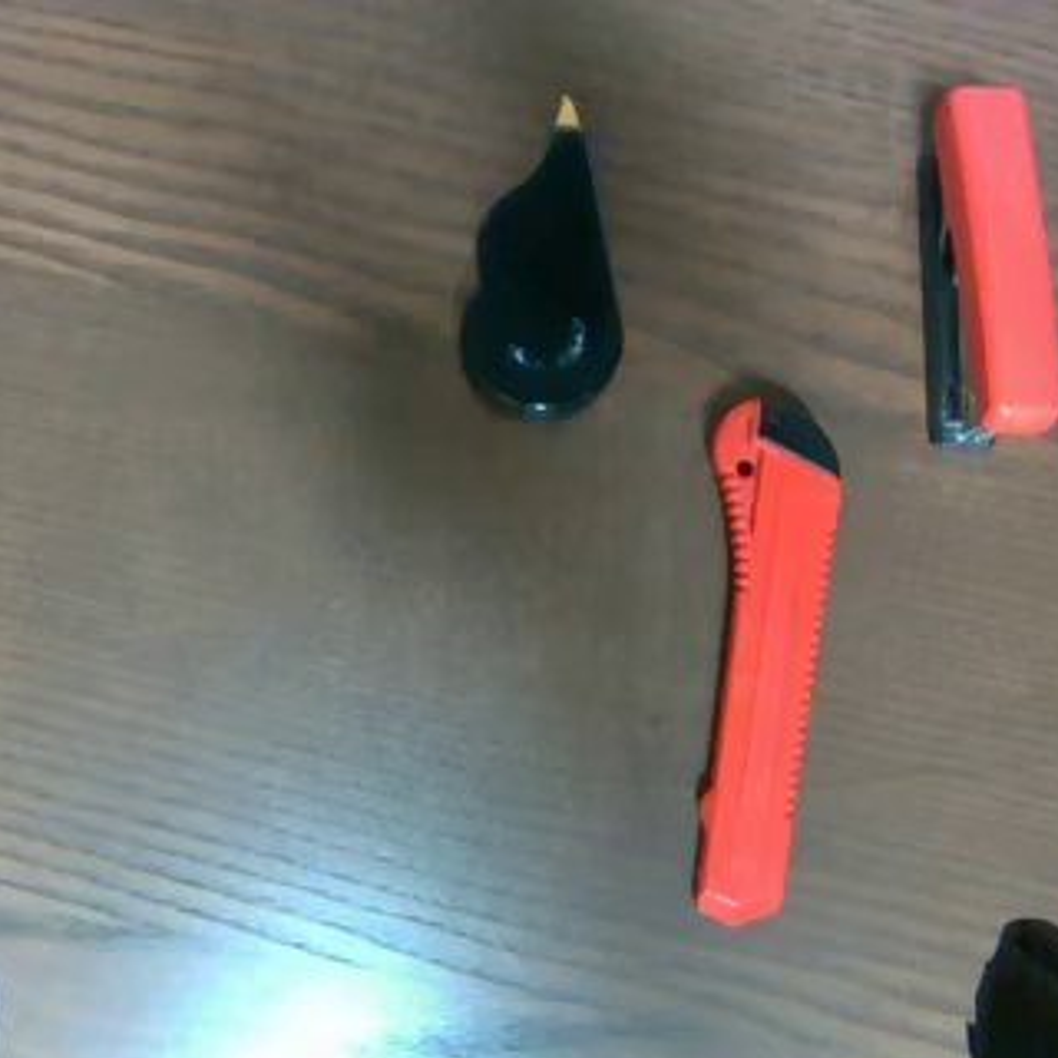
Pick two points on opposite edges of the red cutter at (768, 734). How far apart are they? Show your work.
True size ≈ 14.8 cm
Edges: (762, 918), (779, 399)
Size in pixels = sqrt((779 - 762)^2 + (918 - 399)^2) = 519 px
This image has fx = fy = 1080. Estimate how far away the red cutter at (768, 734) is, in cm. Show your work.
Depth = focal length * true size / size in pixels = 1080 * 14.8 / 519 = 30.8 cm
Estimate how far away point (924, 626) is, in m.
0.32
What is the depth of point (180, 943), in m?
0.30
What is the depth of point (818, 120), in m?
0.33
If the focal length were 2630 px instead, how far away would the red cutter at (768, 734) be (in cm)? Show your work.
Depth = focal length * true size / size in pixels = 2630 * 14.8 / 519 = 75.0 cm
